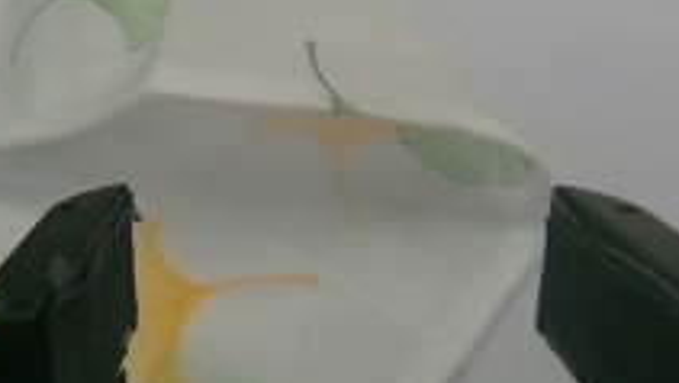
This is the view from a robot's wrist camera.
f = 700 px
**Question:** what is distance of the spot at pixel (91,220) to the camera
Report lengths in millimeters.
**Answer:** The camera is 87 mm from the spot at pixel (91,220).

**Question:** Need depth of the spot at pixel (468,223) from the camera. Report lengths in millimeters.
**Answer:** It's 202 mm away.

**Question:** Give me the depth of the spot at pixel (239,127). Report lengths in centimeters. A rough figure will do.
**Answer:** Around 22 cm.

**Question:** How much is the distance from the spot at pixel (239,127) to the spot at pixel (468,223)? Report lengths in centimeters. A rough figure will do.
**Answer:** Roughly 8 cm.

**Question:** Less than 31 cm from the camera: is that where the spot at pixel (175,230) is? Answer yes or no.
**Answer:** Yes.

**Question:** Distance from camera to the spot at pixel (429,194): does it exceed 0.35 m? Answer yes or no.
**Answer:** No.

